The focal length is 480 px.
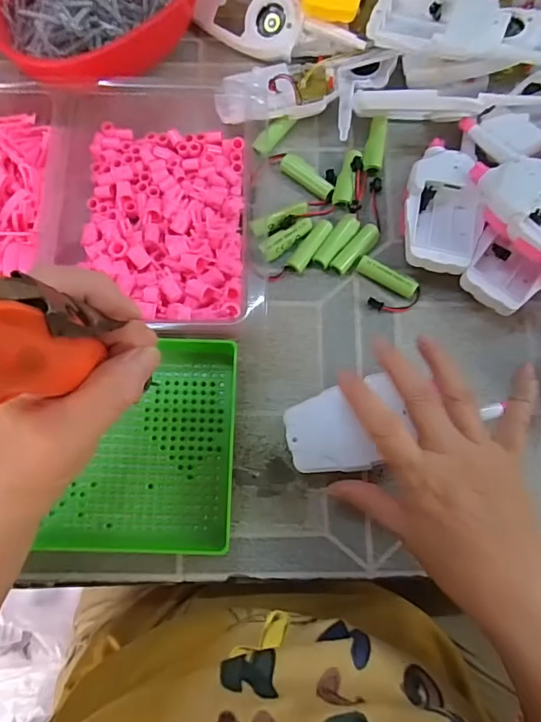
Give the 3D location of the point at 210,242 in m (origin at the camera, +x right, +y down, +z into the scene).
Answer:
(-0.047, -0.092, 0.374)

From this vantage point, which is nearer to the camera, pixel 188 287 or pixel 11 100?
pixel 188 287

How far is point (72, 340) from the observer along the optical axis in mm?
193

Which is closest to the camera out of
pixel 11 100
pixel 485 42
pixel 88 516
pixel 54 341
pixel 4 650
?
pixel 54 341

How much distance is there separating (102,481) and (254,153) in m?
0.293

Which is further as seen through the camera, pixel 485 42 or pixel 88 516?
pixel 485 42

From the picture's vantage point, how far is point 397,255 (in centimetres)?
40.2

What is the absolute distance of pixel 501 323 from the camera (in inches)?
15.64

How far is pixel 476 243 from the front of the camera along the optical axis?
0.379 m

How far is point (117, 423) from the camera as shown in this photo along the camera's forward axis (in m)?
0.360

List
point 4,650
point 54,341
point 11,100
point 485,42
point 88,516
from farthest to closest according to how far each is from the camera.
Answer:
point 4,650
point 11,100
point 485,42
point 88,516
point 54,341

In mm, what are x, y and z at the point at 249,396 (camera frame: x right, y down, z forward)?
(-16, 29, 382)

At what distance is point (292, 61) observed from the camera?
1.449ft

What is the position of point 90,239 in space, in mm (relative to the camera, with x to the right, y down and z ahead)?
(-143, -97, 381)

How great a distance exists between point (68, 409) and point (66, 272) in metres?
0.059

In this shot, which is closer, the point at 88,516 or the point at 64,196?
the point at 88,516

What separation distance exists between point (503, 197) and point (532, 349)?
12.4 cm

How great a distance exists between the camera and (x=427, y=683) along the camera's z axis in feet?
0.999

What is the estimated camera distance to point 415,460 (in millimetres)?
286

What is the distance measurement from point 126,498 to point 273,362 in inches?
5.96

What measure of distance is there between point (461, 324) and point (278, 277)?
0.157m

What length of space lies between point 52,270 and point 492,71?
0.405 metres

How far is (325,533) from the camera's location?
355 millimetres
